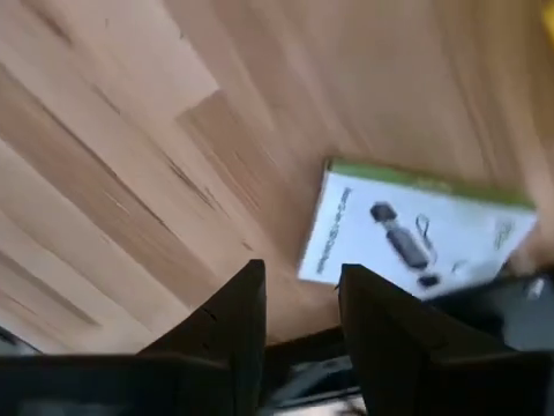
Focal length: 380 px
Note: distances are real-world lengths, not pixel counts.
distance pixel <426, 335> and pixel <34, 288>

32.3 cm

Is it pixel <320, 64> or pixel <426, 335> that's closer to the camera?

pixel <426, 335>

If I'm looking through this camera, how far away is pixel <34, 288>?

29.6 cm

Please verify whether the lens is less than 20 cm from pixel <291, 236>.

no

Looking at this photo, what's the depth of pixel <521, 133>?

19.6 cm

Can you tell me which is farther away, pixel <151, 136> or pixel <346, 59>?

pixel <151, 136>

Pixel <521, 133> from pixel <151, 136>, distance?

19.7 cm

